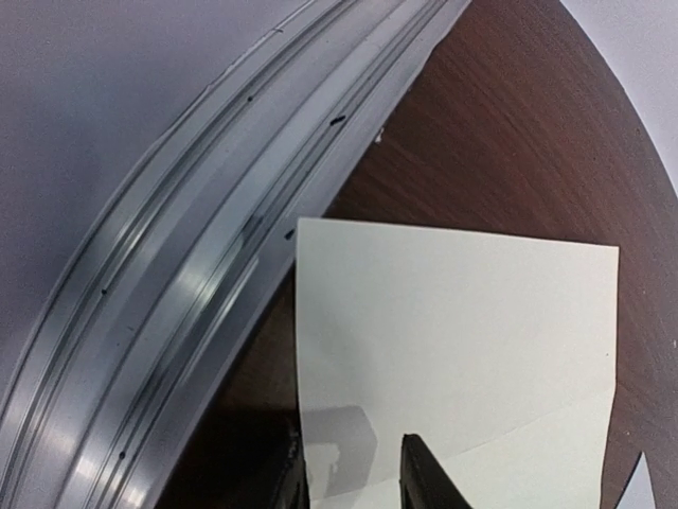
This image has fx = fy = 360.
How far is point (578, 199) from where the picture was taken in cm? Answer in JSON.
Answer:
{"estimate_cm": 17.2}
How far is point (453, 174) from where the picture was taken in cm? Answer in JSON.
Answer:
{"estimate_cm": 13.0}
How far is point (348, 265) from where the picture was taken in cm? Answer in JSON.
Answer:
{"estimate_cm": 10.8}
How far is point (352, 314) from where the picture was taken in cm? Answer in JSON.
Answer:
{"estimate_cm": 10.7}
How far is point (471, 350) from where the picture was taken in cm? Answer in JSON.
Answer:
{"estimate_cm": 12.6}
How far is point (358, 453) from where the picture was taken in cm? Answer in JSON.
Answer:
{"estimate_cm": 10.4}
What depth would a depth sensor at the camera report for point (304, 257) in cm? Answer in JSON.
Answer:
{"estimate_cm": 10.3}
